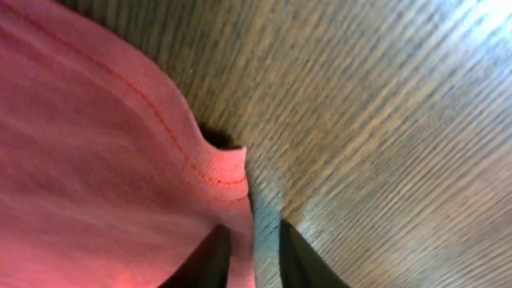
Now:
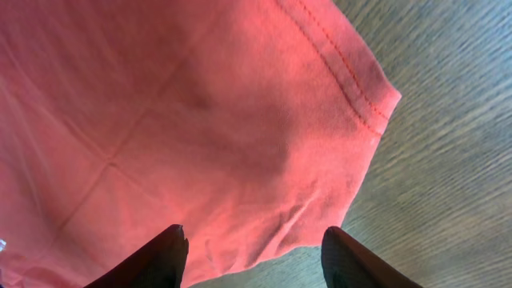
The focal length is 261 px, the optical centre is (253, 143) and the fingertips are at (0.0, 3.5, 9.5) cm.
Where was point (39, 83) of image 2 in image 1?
out of view
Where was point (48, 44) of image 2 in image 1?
out of view
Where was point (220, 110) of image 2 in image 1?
[47, 191]
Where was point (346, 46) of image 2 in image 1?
[154, 93]
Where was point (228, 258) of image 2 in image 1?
out of view
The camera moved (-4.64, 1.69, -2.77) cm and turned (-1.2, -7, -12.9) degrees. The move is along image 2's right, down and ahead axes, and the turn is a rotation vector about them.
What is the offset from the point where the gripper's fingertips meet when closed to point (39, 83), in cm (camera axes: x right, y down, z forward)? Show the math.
Match in image 1: out of view, so can't triangulate
Depth ≈ 16.8 cm
Right of the camera ≈ -14.0 cm
Down from the camera ≈ -3.9 cm
Offset = (right, down, depth) − fingertips = (-14.0, -3.9, 16.8) − (0.0, 3.5, 9.5) = (-14.0, -7.4, 7.3) cm
Is that point where the fingertips would close? no
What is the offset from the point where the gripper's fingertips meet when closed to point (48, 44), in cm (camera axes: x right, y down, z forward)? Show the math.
Match in image 1: out of view, so can't triangulate
Depth ≈ 14.8 cm
Right of the camera ≈ -11.8 cm
Down from the camera ≈ -5.7 cm
Offset = (right, down, depth) − fingertips = (-11.8, -5.7, 14.8) − (0.0, 3.5, 9.5) = (-11.8, -9.2, 5.3) cm
Is that point where the fingertips would close? no
